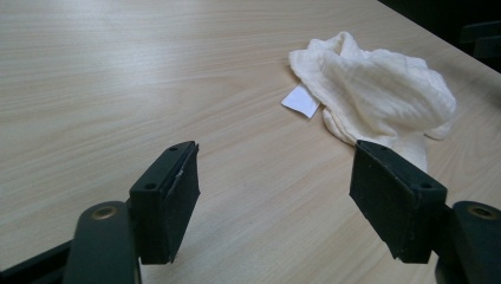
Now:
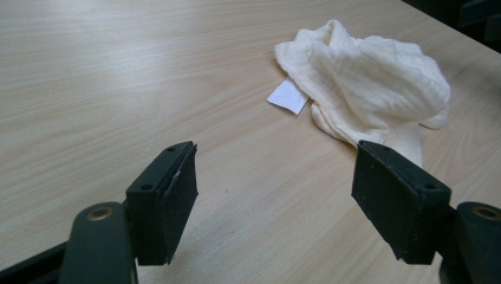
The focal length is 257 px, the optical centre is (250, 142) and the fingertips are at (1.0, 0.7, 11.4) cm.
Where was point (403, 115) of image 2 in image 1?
[411, 123]
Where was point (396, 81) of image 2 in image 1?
[406, 90]
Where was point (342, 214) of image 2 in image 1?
[351, 214]
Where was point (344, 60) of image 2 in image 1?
[356, 70]
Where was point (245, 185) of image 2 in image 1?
[256, 183]
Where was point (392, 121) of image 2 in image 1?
[401, 129]
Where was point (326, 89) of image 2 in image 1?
[337, 96]
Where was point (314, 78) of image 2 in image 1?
[326, 86]
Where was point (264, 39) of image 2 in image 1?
[277, 46]
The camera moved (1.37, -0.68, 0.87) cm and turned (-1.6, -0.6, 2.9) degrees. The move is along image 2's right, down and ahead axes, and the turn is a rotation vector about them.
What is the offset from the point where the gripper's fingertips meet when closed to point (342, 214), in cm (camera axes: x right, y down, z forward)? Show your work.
Match in image 1: (351, 214)
Lens distortion: small
Corrected for the turn = (351, 214) rotated by (1.6, 0.6, -2.9) degrees = (357, 201)
Disparity in x = 357 - 342 = 15 px
Pixels from centre = 357 - 250 = 107 px
Depth = (focal length * move right - pixels from centre * move ahead) / disparity = (257 * 1.37 - 107 * 0.87) / 15 = (352.09 - 93.09) / 15 = 259 / 15 = 17.3 cm
Right of the camera = (x - centre x) * depth / focal length = (342 - 250) * 17.3 / 257 = 6.2 cm
Down from the camera = (y - centre y) * depth / focal length = (214 - 142) * 17.3 / 257 = 4.8 cm
Offset = (right, down, depth) - fingertips = (6.2, 4.8, 17.3) - (1.0, 0.7, 11.4) = (5.2, 4.1, 5.9) cm
If I closed now, would that point be between the fingertips? no
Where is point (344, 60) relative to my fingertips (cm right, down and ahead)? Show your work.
Match in image 1: (356, 70)
Lens distortion: small
Corrected for the turn = (356, 70) rotated by (1.6, 0.6, -2.9) degrees = (356, 56)
Disparity in x = 356 - 344 = 12 px
Pixels from centre = 356 - 250 = 106 px
Depth = (focal length * move right - pixels from centre * move ahead) / disparity = (257 * 1.37 - 106 * 0.87) / 12 = (352.09 - 92.22) / 12 = 259.87 / 12 = 21.7 cm
Right of the camera = (x - centre x) * depth / focal length = (344 - 250) * 21.7 / 257 = 7.9 cm
Down from the camera = (y - centre y) * depth / focal length = (60 - 142) * 21.7 / 257 = -6.9 cm
Offset = (right, down, depth) - fingertips = (7.9, -6.9, 21.7) - (1.0, 0.7, 11.4) = (6.9, -7.6, 10.3) cm
If I closed now, would that point be between the fingertips? no
